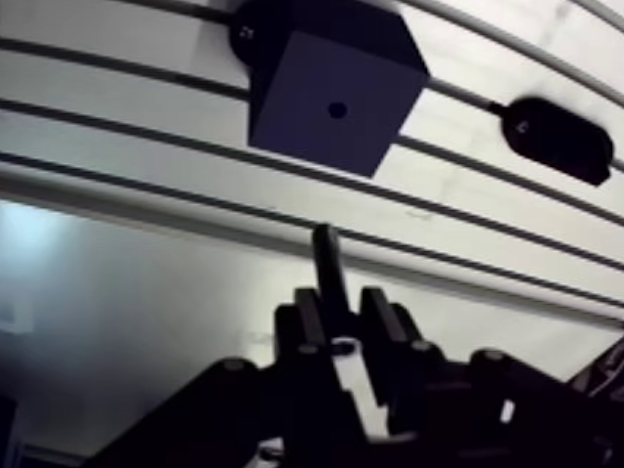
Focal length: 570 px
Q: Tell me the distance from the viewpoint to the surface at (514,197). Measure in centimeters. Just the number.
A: 43.8
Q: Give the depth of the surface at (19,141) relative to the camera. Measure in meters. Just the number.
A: 0.365
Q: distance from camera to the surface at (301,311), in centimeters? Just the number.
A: 16.0
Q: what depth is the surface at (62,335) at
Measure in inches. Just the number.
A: 20.8
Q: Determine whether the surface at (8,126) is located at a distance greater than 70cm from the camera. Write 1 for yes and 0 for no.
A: 0
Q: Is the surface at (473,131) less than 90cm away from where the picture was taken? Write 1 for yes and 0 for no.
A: 1
